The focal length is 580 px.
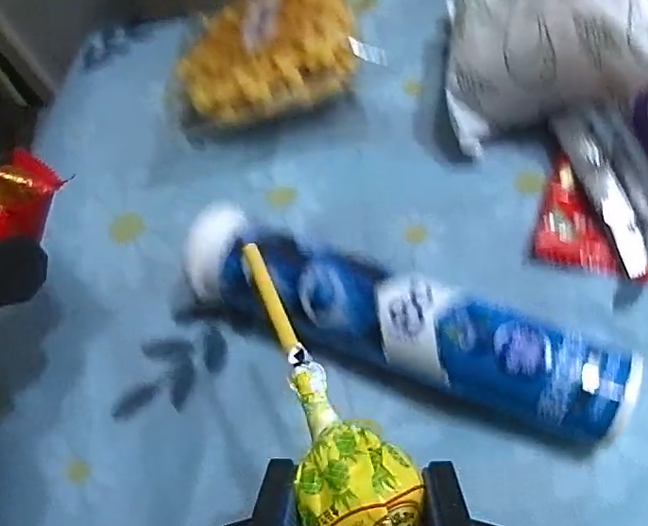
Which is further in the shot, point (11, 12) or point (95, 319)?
point (11, 12)

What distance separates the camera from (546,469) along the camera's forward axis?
156 mm

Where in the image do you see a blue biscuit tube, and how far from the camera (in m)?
(468, 341), 0.155 m

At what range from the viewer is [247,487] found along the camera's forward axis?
172 millimetres

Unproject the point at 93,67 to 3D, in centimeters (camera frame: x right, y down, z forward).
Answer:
(-13.1, -11.2, 29.9)

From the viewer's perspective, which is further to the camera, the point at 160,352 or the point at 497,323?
the point at 160,352

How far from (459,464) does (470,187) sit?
0.331ft

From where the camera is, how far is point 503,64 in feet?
0.618

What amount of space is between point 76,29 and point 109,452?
31.64 inches

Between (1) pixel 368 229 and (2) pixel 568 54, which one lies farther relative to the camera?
(1) pixel 368 229

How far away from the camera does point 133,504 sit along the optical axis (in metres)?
0.175

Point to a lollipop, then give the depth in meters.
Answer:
(360, 501), 0.098 meters

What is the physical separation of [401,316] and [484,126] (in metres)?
0.090

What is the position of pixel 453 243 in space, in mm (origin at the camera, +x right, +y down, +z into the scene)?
(45, -7, 200)

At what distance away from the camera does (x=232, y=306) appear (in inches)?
7.81

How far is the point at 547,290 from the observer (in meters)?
0.184

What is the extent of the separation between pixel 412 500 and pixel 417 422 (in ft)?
0.239

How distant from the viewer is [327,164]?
0.750ft

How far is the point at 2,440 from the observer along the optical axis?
0.654ft
